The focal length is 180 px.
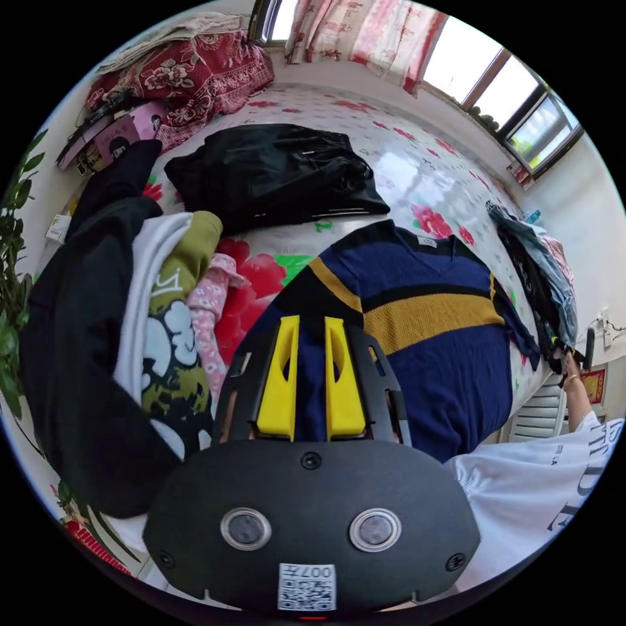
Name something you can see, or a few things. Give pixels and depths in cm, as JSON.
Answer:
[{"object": "spread navy long sleeve", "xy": [429, 338], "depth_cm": 28.1}]

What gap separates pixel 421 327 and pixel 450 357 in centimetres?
8.9

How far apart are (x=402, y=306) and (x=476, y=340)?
206 mm

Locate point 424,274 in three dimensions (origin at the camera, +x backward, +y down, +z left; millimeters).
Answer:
(-313, -86, -209)

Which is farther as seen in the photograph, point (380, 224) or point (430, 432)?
point (380, 224)

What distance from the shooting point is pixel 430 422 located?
9.72 inches

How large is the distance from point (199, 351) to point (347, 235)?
0.288m

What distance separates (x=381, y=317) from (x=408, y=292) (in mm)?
76

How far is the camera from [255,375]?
3.10 inches

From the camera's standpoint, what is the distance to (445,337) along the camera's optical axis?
0.287 metres

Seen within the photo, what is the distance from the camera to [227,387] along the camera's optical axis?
0.241 ft

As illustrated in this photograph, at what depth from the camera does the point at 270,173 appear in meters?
0.216

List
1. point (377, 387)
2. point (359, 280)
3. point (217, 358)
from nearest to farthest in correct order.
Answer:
point (377, 387) < point (217, 358) < point (359, 280)

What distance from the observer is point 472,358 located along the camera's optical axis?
0.287 m

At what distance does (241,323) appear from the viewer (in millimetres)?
236

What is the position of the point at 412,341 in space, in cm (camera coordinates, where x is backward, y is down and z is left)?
(-27.5, 3.6, -15.8)

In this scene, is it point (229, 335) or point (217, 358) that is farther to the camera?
point (229, 335)

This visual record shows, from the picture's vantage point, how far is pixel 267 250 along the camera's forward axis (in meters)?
0.268
